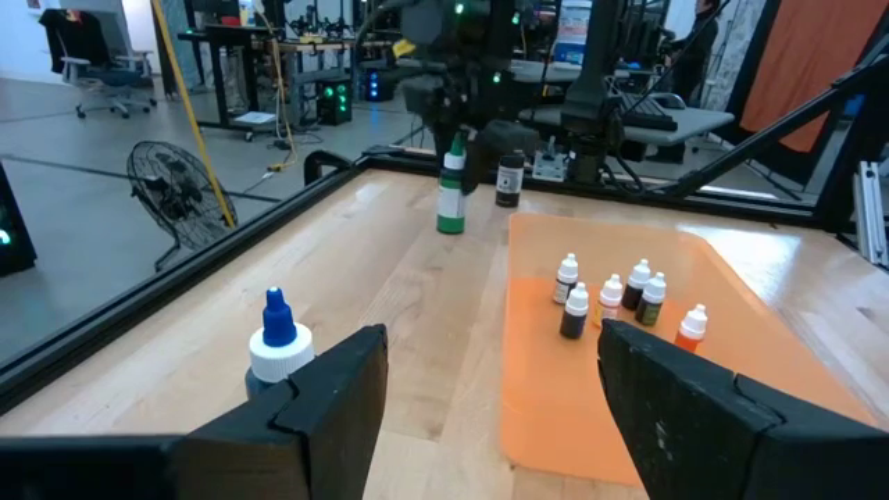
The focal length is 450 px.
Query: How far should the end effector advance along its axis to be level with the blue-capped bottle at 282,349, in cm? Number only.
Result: 7.1
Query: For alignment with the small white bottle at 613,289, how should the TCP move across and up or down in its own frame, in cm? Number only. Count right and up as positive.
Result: (12.8, -10.2)
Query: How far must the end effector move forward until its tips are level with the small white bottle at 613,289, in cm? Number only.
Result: 25.1
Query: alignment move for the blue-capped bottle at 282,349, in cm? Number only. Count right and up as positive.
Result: (-8.2, -4.9)
